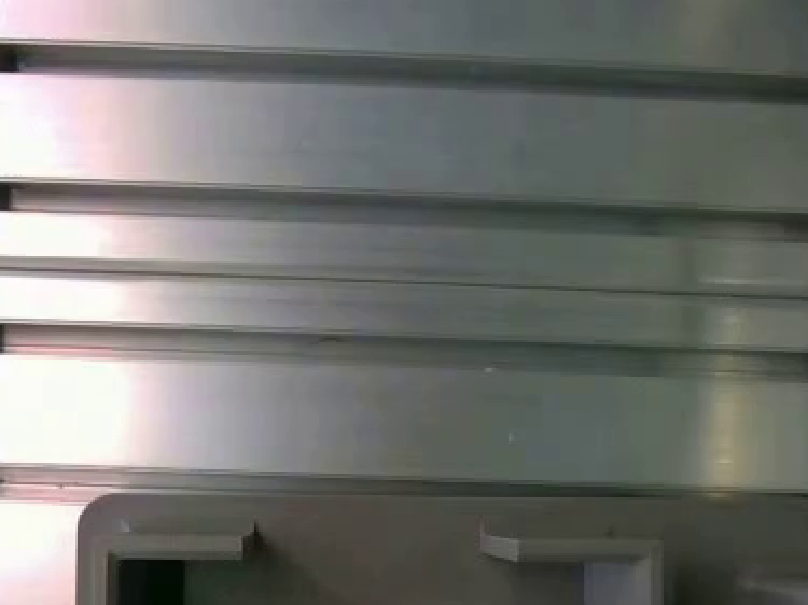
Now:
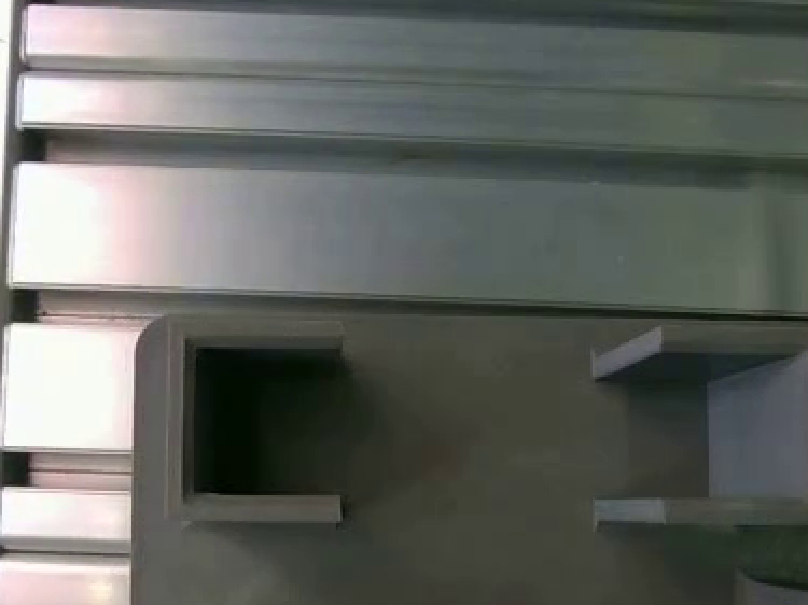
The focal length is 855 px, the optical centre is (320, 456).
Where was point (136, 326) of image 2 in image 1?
[82, 499]
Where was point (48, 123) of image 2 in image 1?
[3, 318]
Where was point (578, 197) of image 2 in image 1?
[474, 384]
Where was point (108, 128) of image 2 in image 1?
[58, 322]
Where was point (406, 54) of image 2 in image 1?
[322, 256]
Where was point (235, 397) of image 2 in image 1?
[166, 570]
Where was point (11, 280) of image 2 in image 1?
out of view
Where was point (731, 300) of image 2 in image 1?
[609, 477]
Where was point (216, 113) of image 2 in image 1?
[153, 309]
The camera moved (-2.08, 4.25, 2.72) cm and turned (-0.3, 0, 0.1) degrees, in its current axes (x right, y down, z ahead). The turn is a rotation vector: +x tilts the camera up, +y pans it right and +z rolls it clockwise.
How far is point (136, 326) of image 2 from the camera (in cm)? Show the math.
Same point in image 1: (82, 499)
Lens distortion: small
Corrected for the turn = (82, 499) rotated by (0.3, 0, -0.1) degrees = (82, 495)
Parallax in y = 495 - 326 = 169 px
Pixels from centre = 495 - 456 = 39 px
Depth = (focal length × move down - pixels from centre × move ahead) / parallax = (855 × 4.25 - 39 × 2.72) / 169 = (3633.75 - 106.08) / 169 = 3527.67 / 169 = 20.9 cm
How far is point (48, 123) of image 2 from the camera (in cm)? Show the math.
Same point in image 1: (3, 318)
Lens distortion: small
Corrected for the turn = (3, 318) rotated by (0.3, 0, -0.1) degrees = (2, 314)
Parallax in y = 314 - 123 = 191 px
Pixels from centre = 314 - 456 = -142 px
Depth = (focal length × move down - pixels from centre × move ahead) / parallax = (855 × 4.25 - (-142) × 2.72) / 191 = (3633.75 - (-386.24)) / 191 = 4019.99 / 191 = 21.0 cm
